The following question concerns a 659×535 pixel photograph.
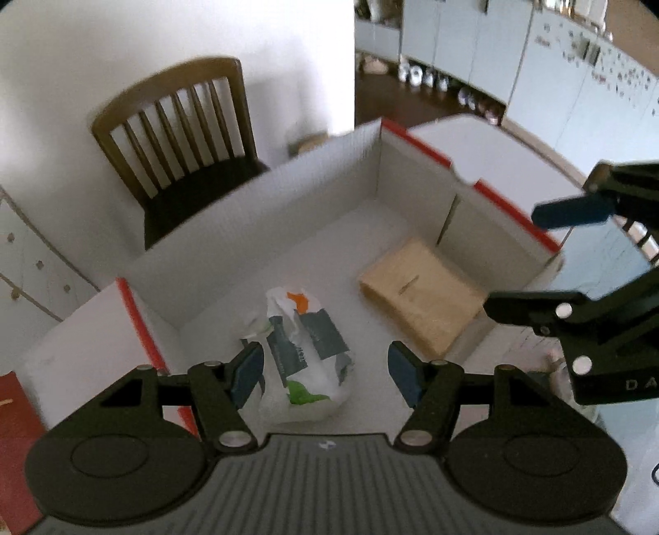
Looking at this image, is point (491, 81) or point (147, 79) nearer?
point (147, 79)

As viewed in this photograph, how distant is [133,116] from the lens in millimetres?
654

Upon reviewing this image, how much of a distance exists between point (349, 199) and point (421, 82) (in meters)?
2.388

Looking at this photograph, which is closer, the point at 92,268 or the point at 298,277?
the point at 298,277

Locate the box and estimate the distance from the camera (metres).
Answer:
[255, 214], 0.242 metres

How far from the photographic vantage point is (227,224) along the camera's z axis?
228 mm

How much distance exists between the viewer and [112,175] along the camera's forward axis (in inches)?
29.07

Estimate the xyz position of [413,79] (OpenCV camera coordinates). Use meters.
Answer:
(0.694, -1.529, 2.006)

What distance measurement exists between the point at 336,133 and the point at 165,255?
120.8 centimetres

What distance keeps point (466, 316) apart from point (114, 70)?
3.046 ft

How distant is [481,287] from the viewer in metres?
0.289

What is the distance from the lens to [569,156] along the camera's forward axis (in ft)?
4.607

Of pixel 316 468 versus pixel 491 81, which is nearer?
pixel 316 468

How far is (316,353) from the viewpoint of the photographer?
20.5 cm

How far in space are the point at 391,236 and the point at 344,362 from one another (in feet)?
0.499

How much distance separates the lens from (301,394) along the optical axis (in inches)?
7.54

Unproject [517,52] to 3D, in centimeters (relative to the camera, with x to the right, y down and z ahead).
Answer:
(118.2, -135.9, 123.9)

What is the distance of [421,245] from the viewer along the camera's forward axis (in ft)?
0.908
